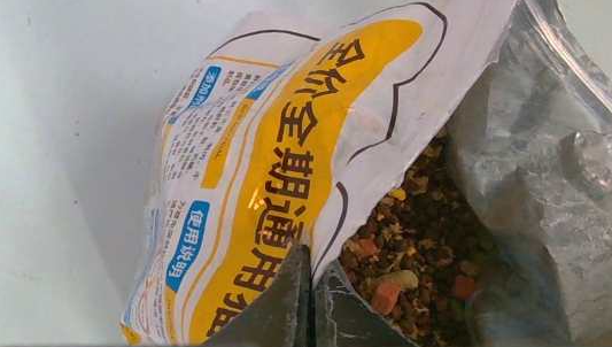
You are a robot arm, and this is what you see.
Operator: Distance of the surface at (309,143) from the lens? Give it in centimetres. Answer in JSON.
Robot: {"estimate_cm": 15.9}
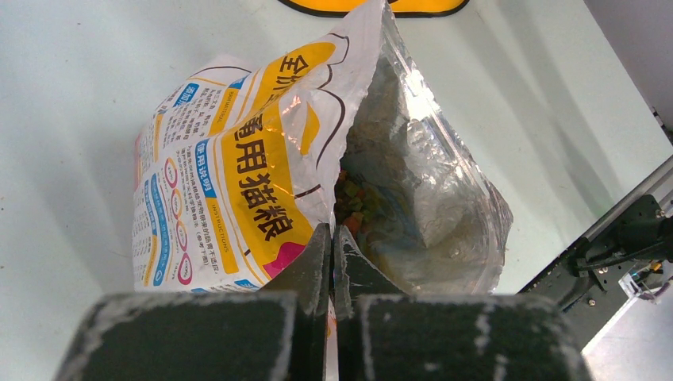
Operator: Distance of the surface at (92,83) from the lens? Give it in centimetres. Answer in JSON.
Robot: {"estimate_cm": 38.7}
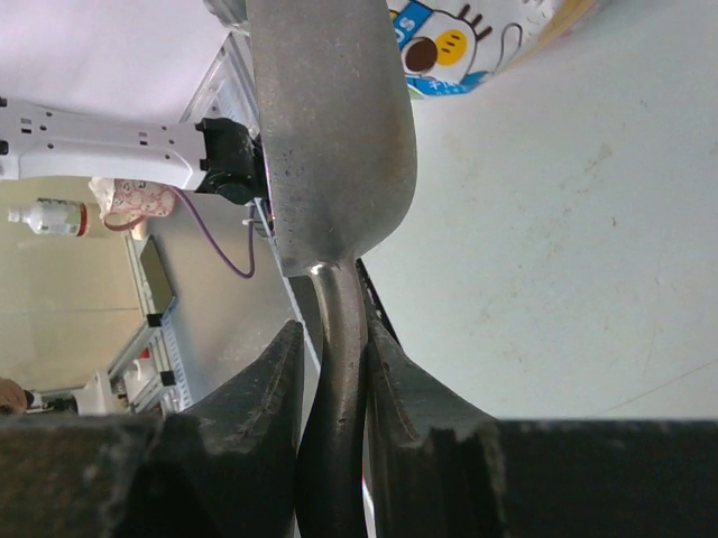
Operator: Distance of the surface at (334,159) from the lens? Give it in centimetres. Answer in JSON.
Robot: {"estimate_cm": 11.6}
